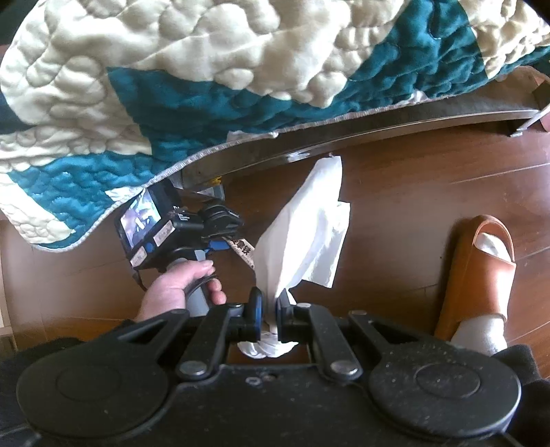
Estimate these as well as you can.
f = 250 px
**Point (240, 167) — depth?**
The camera is separated from point (240, 167) by 31.4 cm.

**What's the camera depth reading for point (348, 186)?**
Looking through the camera, point (348, 186) is about 37.9 cm away.

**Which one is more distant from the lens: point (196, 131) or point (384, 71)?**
Looking at point (196, 131) and point (384, 71), the one further back is point (196, 131).

